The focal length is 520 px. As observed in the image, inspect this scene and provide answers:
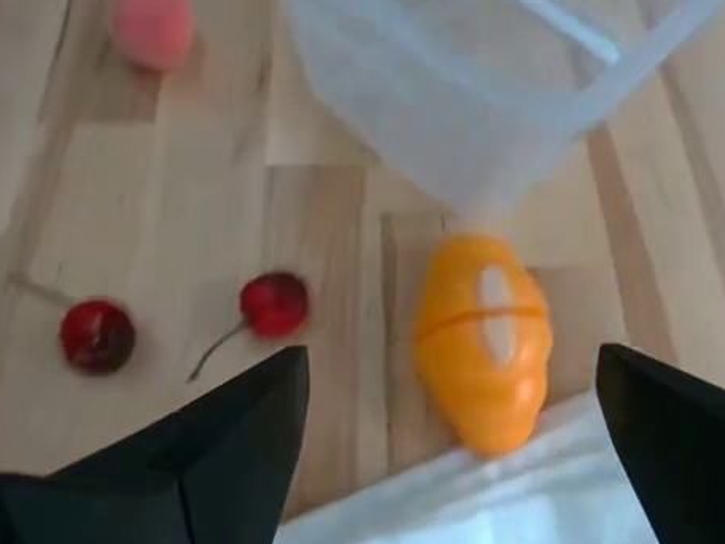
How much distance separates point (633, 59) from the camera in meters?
0.12

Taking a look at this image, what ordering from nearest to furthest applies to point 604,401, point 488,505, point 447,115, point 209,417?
point 209,417
point 604,401
point 447,115
point 488,505

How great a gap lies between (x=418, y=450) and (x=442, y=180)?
0.304ft

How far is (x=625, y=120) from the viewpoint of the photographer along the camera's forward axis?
220 millimetres

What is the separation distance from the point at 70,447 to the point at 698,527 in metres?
0.17

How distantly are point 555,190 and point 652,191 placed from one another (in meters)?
0.04

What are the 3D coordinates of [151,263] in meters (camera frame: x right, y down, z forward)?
(-0.074, -0.003, 0.190)

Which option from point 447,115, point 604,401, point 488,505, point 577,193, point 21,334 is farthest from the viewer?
point 577,193

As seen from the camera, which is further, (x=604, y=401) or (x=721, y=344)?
(x=721, y=344)

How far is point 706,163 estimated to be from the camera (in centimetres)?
21.2

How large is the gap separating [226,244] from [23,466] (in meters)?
0.09

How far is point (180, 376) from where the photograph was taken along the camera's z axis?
6.89 inches

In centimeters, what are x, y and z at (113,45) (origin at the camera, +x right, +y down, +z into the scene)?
(-10.3, -9.5, 22.6)

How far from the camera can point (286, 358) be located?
0.326 feet

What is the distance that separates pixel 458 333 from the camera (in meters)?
0.15

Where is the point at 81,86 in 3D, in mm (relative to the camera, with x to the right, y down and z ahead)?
(-112, -74, 218)

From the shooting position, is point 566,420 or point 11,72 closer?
point 566,420

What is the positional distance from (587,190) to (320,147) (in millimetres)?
110

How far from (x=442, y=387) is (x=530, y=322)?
33mm

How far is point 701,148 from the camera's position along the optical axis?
215 millimetres

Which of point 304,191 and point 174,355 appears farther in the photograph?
point 304,191

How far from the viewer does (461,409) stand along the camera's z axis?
0.501 ft

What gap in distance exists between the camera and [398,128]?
0.17 metres
